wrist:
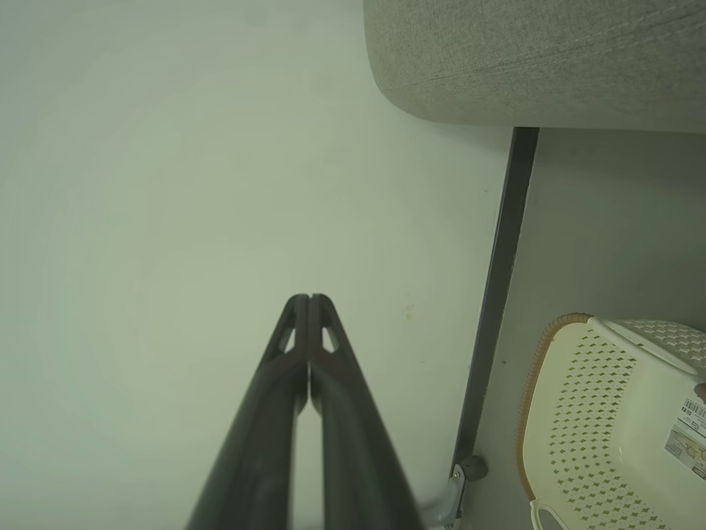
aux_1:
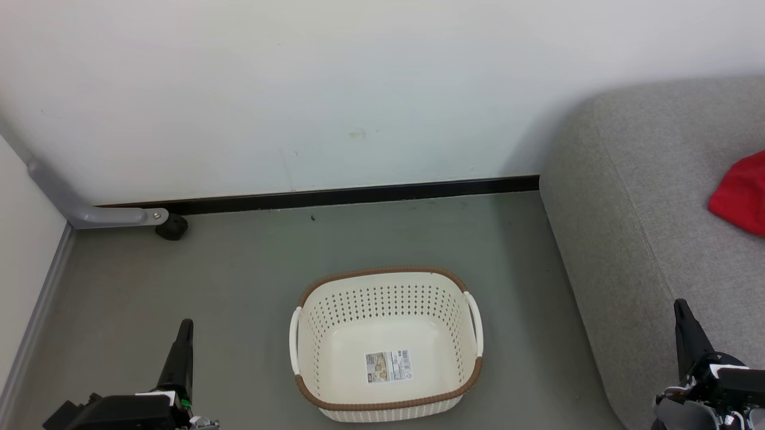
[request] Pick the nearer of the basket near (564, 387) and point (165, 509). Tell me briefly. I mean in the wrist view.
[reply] the basket near (564, 387)
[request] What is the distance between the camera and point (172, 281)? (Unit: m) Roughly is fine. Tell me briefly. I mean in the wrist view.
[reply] Roughly 0.62 meters.
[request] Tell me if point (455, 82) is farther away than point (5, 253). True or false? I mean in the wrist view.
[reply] False.
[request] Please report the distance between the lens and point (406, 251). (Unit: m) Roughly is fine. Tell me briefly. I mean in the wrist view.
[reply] Roughly 0.71 meters from the viewpoint.
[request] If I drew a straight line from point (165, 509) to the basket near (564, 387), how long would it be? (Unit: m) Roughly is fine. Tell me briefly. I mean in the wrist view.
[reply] Straight line: 0.90 meters.
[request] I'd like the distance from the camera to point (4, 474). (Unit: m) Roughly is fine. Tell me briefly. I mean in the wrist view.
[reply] About 0.65 meters.
